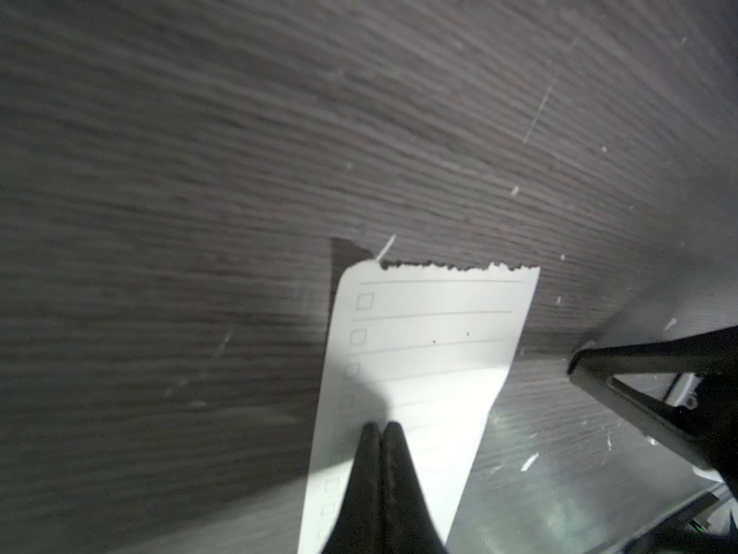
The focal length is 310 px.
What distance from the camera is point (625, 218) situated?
4.32 inches

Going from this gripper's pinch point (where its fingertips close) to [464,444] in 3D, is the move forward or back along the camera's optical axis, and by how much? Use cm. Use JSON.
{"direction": "forward", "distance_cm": 2.3}

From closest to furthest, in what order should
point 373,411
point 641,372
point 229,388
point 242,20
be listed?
point 242,20 < point 229,388 < point 373,411 < point 641,372

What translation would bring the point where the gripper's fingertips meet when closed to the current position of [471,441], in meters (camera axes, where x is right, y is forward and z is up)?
(0.038, 0.024, -0.012)

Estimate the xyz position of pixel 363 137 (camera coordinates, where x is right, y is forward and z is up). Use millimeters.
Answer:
(-1, 63, 27)

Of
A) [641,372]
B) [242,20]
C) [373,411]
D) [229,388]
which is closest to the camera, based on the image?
[242,20]

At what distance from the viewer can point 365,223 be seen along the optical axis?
0.07m

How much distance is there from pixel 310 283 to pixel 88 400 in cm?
4.6

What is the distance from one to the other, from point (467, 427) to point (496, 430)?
0.059 feet

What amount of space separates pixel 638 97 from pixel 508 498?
0.17 metres

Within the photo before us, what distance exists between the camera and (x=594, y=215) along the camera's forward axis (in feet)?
0.34

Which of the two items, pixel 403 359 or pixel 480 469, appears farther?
pixel 480 469

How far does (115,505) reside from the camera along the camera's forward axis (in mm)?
71

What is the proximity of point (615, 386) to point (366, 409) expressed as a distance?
0.11 meters

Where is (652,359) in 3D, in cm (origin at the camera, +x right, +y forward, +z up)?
(10.8, 11.6, -3.0)

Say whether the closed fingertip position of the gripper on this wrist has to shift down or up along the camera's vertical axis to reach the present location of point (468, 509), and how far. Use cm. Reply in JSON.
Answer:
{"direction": "down", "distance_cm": 5.0}

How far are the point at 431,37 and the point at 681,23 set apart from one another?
0.09 meters

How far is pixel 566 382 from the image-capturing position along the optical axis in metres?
0.14

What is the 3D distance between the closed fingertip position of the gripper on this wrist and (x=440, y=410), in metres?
0.03

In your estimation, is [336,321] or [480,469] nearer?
[336,321]

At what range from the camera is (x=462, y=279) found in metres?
0.09

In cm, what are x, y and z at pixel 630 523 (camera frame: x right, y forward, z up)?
(23.1, 27.4, -20.4)

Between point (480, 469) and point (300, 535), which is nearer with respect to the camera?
point (300, 535)

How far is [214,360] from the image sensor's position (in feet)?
0.22

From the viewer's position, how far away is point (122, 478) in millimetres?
70

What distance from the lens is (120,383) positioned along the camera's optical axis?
0.06 metres
